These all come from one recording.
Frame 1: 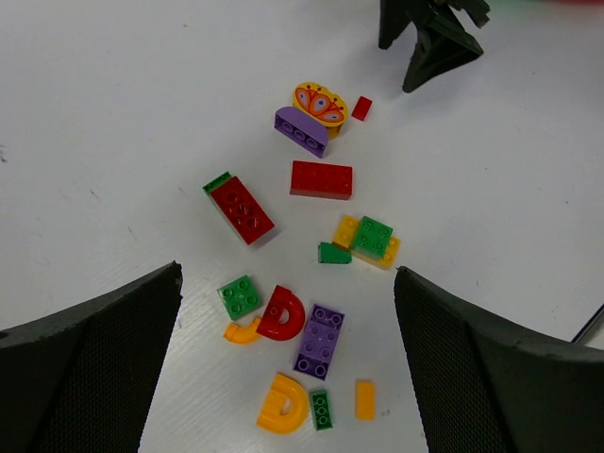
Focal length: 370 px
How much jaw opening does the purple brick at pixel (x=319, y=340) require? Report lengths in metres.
0.032
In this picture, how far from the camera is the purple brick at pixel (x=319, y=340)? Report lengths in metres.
0.343
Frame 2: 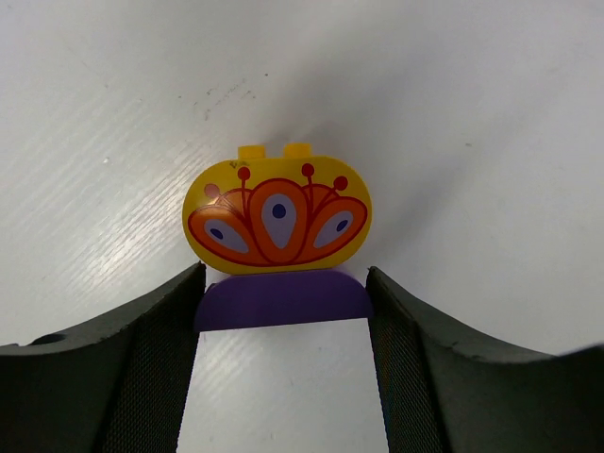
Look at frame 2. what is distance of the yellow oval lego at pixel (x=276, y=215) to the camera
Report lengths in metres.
0.121
